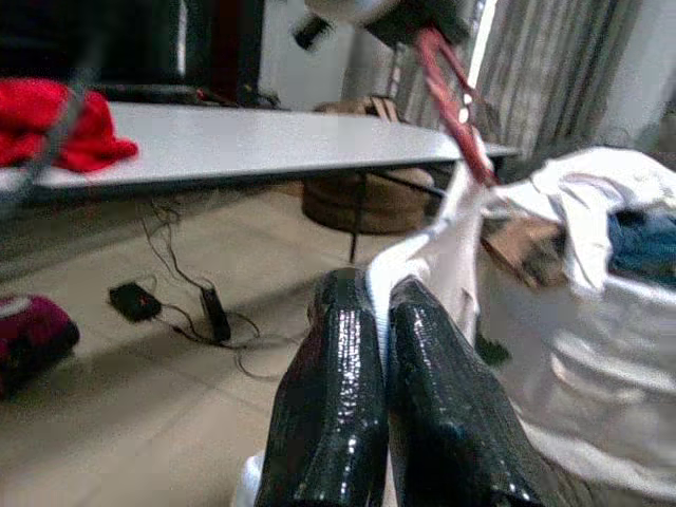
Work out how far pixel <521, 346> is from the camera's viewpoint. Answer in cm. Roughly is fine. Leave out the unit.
58
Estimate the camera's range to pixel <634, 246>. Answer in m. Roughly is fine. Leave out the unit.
0.47
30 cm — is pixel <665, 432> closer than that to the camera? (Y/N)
N
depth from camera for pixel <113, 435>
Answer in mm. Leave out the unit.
936
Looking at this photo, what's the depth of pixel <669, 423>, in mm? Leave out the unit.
500
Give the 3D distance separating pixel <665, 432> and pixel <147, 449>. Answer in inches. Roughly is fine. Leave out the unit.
37
